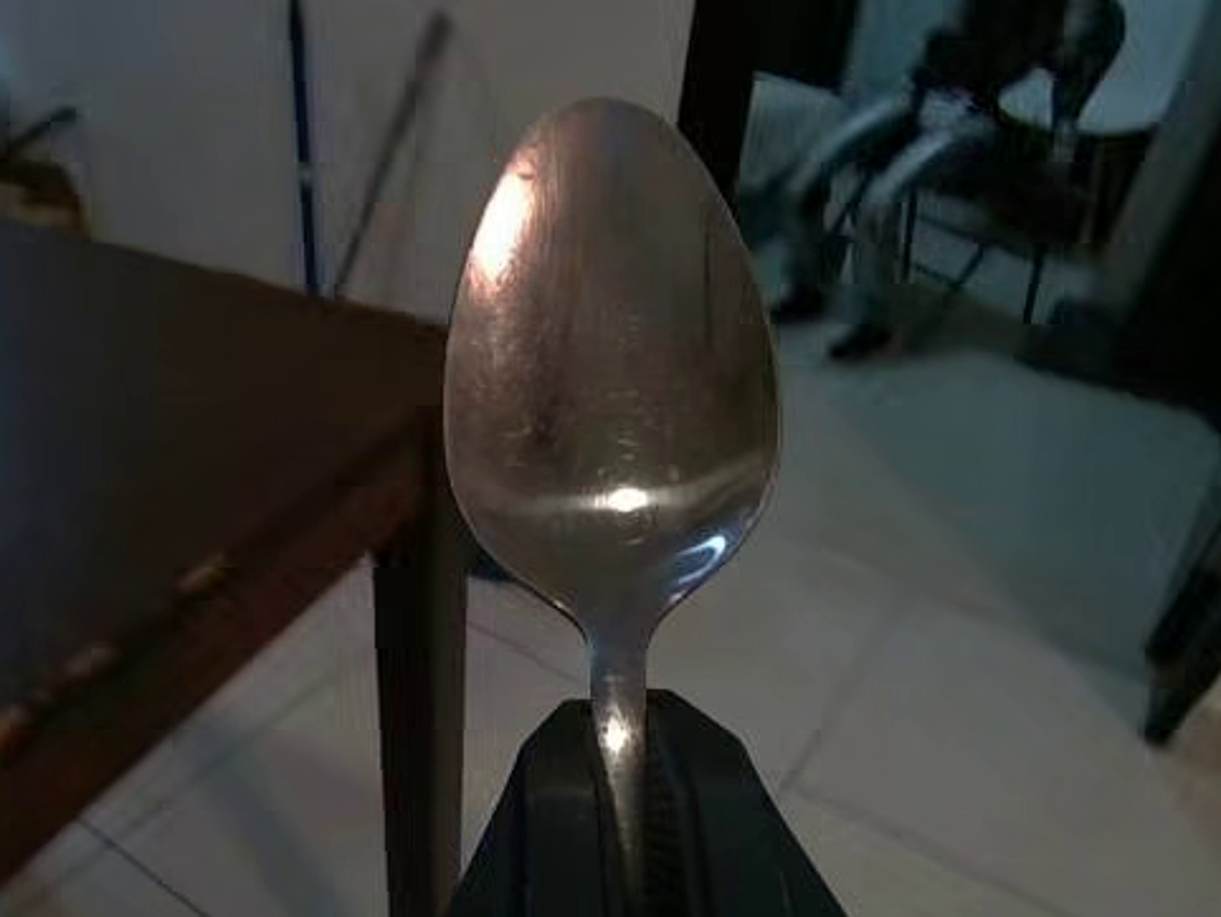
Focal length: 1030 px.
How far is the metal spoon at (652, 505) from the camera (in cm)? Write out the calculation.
True size ≈ 3.6 cm
Endpoints: (462, 505), (761, 505)
Apparent size = 761 - 462 = 299 px
Distance = focal length × true size / apparent size = 1030 × 3.6 / 299 = 12.4 cm
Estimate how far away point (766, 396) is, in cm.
12.5
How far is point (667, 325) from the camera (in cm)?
12.1
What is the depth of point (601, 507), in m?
0.120
